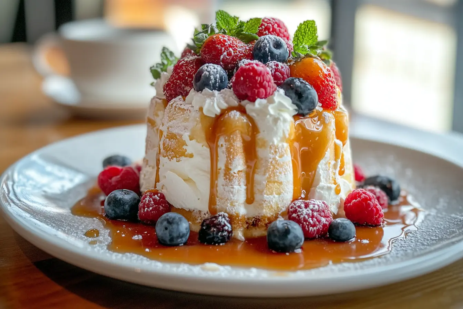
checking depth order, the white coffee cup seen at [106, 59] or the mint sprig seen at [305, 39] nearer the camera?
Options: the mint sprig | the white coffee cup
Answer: the mint sprig
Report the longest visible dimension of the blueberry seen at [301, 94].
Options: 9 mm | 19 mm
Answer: 19 mm
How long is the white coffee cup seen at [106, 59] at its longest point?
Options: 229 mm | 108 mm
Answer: 108 mm
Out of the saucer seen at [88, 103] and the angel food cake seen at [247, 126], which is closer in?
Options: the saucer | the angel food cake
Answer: the angel food cake
